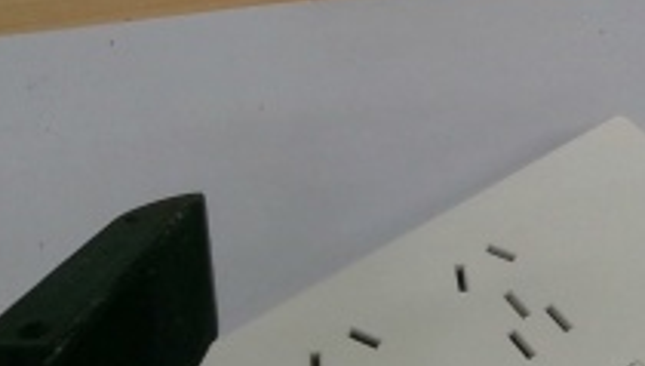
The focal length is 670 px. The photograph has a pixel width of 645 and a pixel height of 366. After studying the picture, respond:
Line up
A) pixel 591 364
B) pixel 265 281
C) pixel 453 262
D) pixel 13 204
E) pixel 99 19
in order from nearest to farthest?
pixel 591 364 → pixel 453 262 → pixel 265 281 → pixel 13 204 → pixel 99 19

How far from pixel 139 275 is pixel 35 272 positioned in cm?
14.4

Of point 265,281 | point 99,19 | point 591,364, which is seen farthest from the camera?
point 99,19

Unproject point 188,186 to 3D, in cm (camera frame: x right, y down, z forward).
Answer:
(-4.3, 0.1, 22.8)

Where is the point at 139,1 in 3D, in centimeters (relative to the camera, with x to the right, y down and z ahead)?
(-8.4, -8.5, 32.6)

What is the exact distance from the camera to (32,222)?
0.726 ft

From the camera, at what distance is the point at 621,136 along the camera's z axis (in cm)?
20.0

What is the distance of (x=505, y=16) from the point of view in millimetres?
279

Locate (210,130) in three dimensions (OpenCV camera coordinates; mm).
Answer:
(-38, -18, 243)

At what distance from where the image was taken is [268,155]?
23.5cm

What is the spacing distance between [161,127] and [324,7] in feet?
0.291

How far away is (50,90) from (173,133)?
5.1 cm

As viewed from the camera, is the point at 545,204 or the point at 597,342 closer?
the point at 597,342

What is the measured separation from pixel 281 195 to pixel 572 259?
0.316ft

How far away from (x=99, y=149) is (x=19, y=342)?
181 millimetres

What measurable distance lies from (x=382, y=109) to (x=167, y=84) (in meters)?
0.081

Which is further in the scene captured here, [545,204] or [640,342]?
[545,204]

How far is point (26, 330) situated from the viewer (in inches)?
2.75

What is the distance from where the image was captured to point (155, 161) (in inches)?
9.26

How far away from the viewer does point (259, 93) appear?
254 mm

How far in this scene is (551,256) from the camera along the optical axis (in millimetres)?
174

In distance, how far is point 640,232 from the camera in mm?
177

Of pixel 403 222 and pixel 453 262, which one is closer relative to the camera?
pixel 453 262
